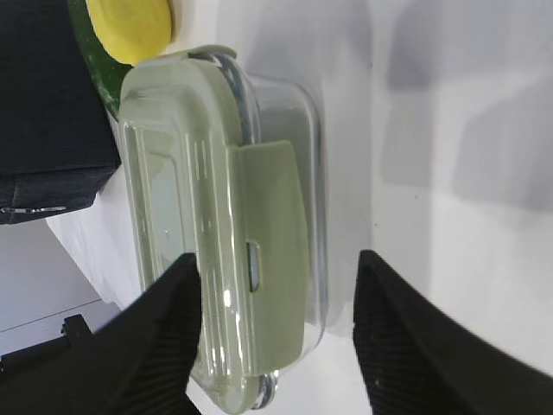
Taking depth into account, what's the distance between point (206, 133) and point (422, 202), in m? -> It comes to 0.077 m.
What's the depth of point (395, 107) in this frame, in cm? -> Depth: 14.6 cm.
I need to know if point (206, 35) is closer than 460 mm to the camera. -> yes
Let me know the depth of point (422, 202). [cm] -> 14.5 cm or so.
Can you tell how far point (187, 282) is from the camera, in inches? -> Looks like 4.0 in.
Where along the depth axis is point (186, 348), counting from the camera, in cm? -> Around 10.3 cm.
